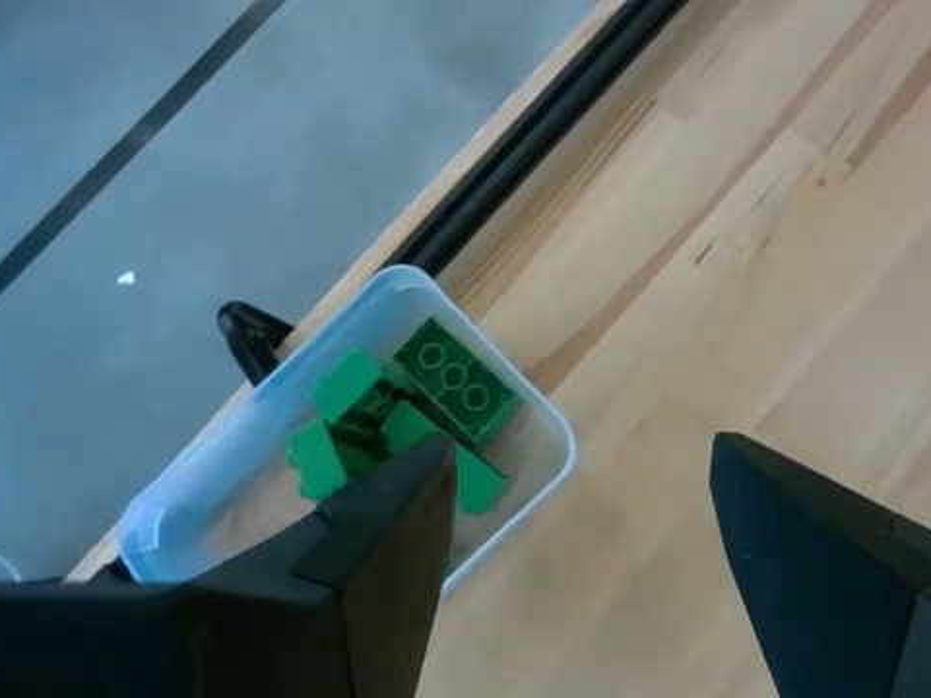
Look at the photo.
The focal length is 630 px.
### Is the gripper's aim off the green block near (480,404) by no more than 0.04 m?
no

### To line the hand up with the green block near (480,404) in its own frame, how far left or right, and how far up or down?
You'd move 1.6 in to the left and 3.0 in down.

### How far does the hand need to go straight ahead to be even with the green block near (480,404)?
7.5 in ahead.

